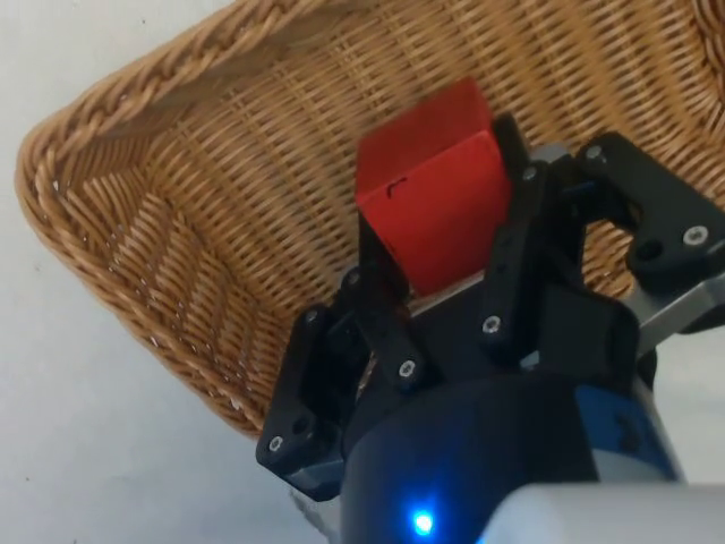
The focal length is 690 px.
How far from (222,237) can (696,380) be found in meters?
0.305

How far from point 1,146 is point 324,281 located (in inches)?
6.23

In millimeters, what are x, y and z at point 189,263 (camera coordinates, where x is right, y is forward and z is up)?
(-81, 320, 10)

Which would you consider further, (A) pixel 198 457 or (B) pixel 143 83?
(A) pixel 198 457

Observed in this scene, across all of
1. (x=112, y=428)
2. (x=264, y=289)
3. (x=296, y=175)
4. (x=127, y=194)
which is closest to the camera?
(x=127, y=194)

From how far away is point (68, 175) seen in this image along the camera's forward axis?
262mm

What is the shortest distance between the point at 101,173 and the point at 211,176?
0.049 m

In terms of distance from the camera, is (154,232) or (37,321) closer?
(154,232)

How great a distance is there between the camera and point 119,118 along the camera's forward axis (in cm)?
24.3

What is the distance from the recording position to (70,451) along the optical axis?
1.367 feet

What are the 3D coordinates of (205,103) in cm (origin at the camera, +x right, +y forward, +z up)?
(-6.7, 29.3, 7.6)

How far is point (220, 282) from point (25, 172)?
10.5cm

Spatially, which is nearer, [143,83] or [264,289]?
[143,83]

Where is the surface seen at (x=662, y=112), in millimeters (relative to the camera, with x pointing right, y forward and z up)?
(137, 321, 79)

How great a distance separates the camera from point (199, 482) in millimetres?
443

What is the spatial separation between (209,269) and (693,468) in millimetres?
365

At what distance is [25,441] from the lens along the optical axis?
0.408 metres

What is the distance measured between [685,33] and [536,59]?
6.6cm

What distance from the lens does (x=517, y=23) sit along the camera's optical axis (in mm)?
289

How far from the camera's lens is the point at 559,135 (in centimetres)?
31.9

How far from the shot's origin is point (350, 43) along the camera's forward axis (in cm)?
29.0

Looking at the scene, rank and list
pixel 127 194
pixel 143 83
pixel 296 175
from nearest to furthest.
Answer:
pixel 143 83 < pixel 127 194 < pixel 296 175

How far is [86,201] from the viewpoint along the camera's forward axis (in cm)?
27.6
